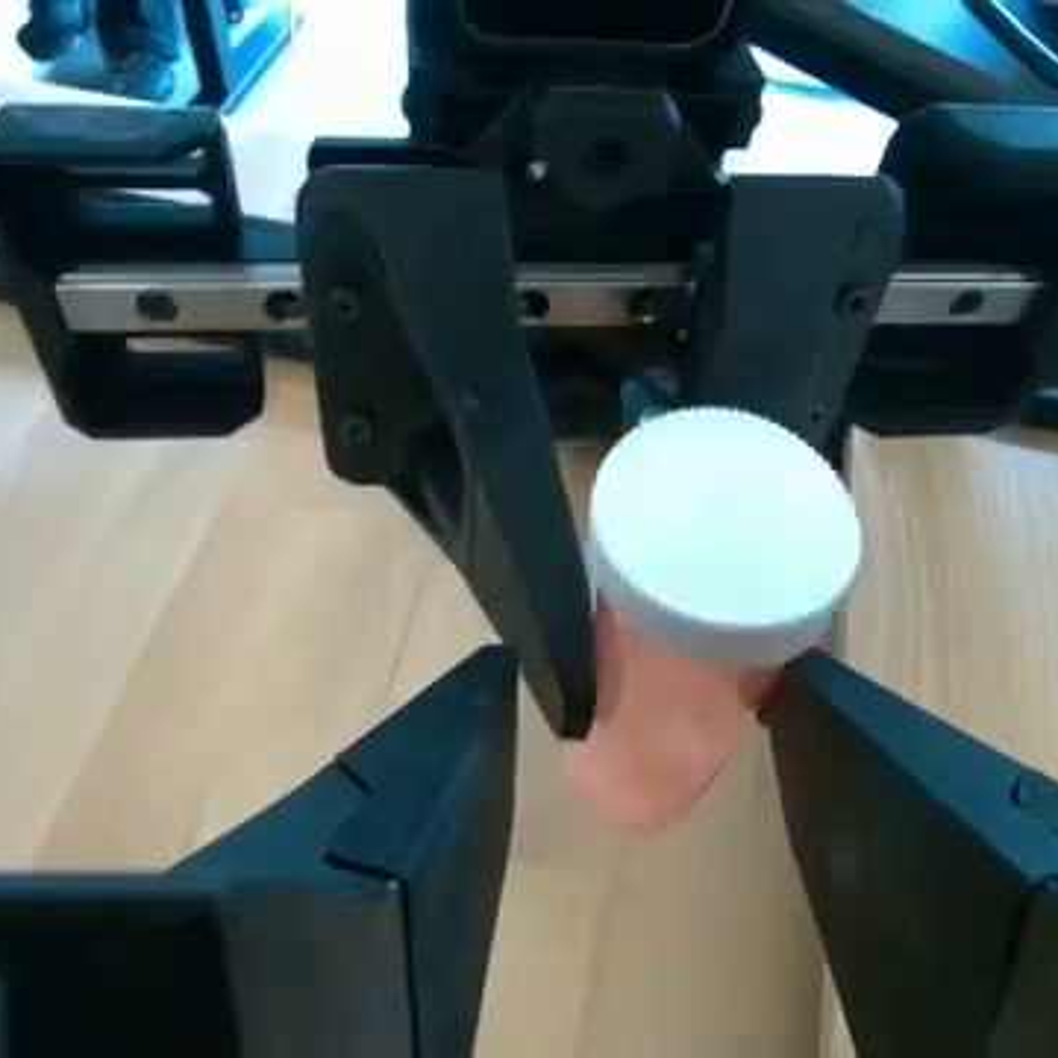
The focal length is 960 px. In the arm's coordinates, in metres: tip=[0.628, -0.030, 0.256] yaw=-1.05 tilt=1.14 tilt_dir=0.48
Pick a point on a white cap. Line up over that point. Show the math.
White cap: at (721, 509)
Spot straight below the gripper: (646, 701)
Gap right in the image ≈ 0.004 m
Gap up in the image ≈ 0.005 m
Image right, in the arm's axes = (cos(yaw), sin(yaw)) = (cos(-1.05), sin(-1.05)) = (0.498, -0.867)
Image up, in the arm's axes = (-sin(yaw), cos(yaw)) = (0.867, 0.498)
Move = gap right × image right + gap up × image up = 0.004 × (0.498, -0.867) + 0.005 × (0.867, 0.498) = (0.006, -0.001) m
Target = tip + move = (0.628, -0.030) + (0.006, -0.001) = (0.634, -0.031) m
Length of the move = √(0.006² + (-0.001)²) = 0.006 m
Lined up before moving (within 0.02 m)? 0.006 < 0.02, so yes
